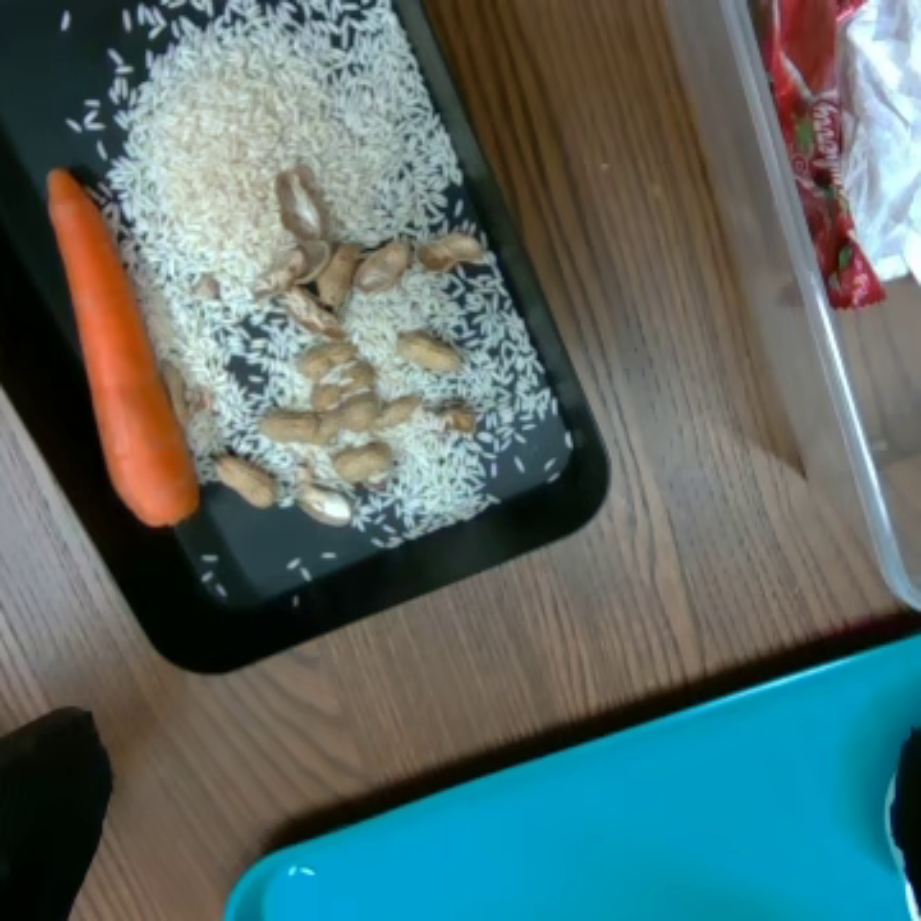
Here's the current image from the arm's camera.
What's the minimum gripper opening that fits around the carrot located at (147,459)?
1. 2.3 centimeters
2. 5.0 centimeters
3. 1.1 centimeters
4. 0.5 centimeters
1
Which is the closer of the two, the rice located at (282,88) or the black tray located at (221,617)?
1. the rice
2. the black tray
1
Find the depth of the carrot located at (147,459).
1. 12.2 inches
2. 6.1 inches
1
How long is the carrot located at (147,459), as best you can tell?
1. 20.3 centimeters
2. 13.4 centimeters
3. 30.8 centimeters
2
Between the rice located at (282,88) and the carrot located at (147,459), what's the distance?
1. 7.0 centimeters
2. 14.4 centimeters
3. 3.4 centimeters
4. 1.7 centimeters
2
